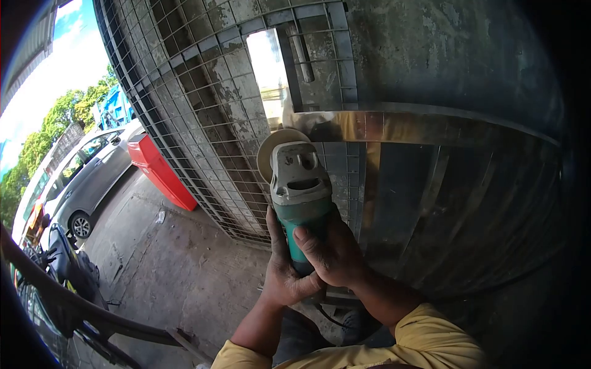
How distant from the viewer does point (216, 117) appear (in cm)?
58.9

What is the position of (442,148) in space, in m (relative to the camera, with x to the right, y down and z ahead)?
(0.255, -0.046, 0.225)

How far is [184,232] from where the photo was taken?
126.6cm

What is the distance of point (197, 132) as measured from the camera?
0.594 meters

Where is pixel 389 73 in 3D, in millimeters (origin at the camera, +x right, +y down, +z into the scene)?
(246, -244, 349)

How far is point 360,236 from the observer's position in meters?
0.404

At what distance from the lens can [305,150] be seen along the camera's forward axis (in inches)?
9.01

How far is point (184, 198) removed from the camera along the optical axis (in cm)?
126.3

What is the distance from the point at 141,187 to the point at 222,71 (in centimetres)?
216.1

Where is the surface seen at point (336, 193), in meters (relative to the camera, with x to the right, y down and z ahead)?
(0.197, 0.063, 0.701)

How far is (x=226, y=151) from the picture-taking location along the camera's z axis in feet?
2.158

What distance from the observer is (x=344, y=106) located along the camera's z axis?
32.8 centimetres

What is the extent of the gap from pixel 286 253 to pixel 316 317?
0.744m

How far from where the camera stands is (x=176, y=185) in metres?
1.185
